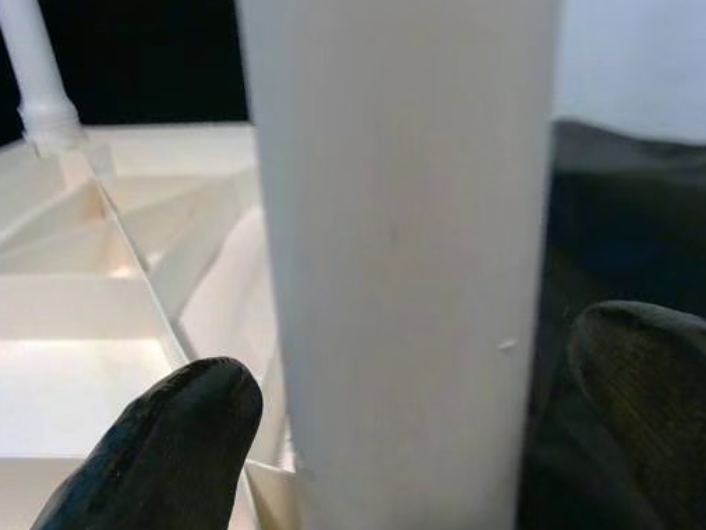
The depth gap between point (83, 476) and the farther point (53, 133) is 42.3 centimeters.
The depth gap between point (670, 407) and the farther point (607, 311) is 2.2 centimeters.
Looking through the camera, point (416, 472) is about 9.0 centimeters away.
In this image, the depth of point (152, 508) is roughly 6.3 centimeters.
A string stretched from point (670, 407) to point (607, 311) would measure 2.4 centimeters.
